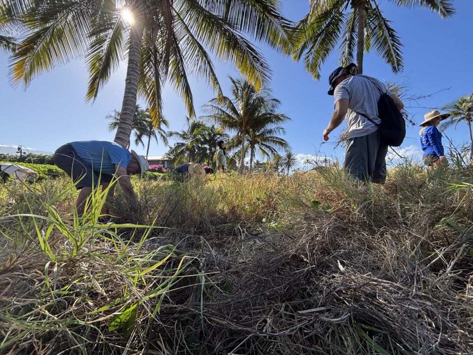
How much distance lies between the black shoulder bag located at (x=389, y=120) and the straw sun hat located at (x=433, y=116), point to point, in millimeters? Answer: 1345
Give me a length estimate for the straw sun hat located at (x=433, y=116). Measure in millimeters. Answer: 400
